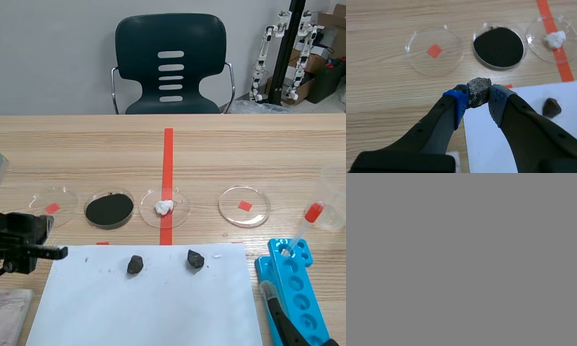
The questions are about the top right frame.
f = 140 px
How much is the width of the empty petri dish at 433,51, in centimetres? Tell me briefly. It measures about 9.0 cm.
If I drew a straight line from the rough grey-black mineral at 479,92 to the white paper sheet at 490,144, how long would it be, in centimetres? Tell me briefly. 8.8 cm
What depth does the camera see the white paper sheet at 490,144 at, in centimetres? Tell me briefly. Roughly 18.9 cm from the viewpoint.
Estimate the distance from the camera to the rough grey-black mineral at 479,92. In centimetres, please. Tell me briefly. 14.0 cm or so.
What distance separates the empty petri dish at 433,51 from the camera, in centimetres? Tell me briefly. 22.5 cm.
